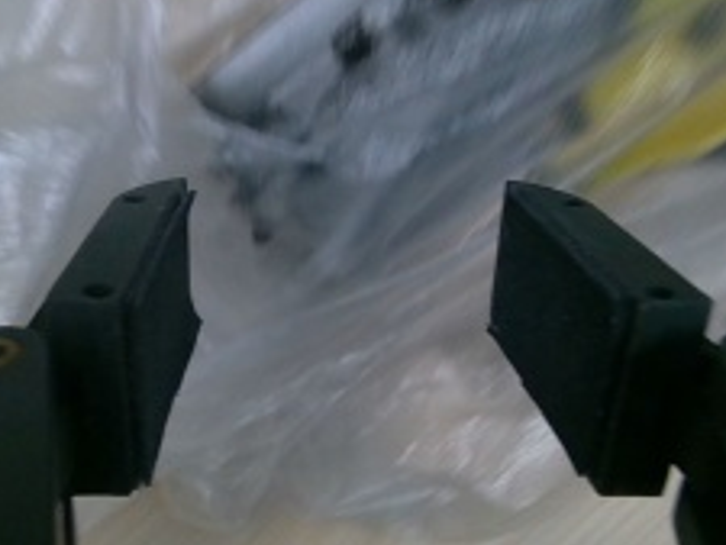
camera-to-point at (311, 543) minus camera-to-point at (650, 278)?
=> The point at (311, 543) is farther by 89 mm.
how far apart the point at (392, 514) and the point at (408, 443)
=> It comes to 17 mm.
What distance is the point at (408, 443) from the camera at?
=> About 175 mm from the camera.
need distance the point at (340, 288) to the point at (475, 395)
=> ~42 mm
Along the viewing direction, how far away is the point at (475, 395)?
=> The depth is 177 mm.
